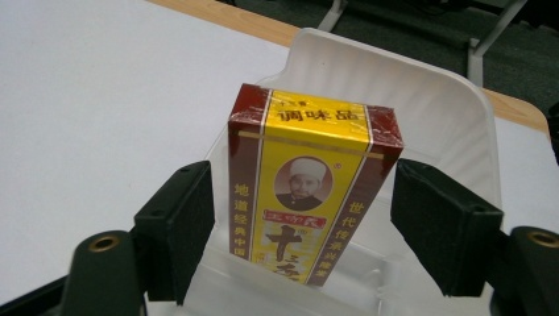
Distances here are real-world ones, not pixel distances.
[INFO] distance from the spot at 40,175 to the spot at 327,86: 22.3 centimetres
[INFO] the spot at 421,23 farther than the spot at 318,232 by: 151.6 centimetres
[INFO] measured distance the spot at 425,286 to the spot at 235,173: 18.0 centimetres
[INFO] camera distance difference the spot at 327,86 vs the spot at 235,173: 11.3 centimetres
[INFO] distance camera to the spot at 40,175: 21.2 centimetres
[INFO] lens-to-spot at 425,286 distance: 20.0 centimetres
